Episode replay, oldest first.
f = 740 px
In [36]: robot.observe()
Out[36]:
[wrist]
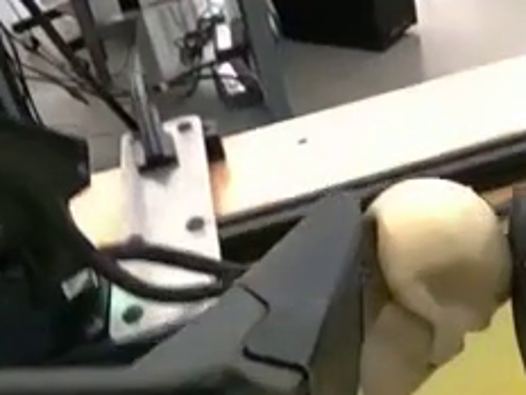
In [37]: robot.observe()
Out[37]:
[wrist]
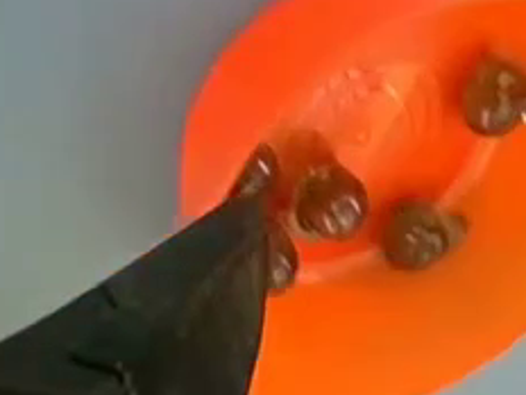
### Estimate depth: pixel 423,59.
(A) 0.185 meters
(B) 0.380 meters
(A) 0.185 meters

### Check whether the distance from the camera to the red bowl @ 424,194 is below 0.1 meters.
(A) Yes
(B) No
(B) No

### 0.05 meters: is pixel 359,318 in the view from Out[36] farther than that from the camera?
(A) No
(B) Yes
(B) Yes

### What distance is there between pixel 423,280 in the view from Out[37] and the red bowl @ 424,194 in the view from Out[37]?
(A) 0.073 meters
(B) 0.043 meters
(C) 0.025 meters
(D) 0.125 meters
(C) 0.025 meters

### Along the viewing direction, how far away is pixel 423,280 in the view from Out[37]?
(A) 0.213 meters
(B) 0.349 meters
(A) 0.213 meters

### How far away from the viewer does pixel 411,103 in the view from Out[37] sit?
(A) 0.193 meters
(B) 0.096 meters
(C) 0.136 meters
(A) 0.193 meters

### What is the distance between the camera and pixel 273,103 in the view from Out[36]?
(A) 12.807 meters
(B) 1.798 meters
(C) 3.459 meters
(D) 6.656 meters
(B) 1.798 meters

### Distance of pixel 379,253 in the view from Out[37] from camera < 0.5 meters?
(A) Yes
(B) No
(A) Yes

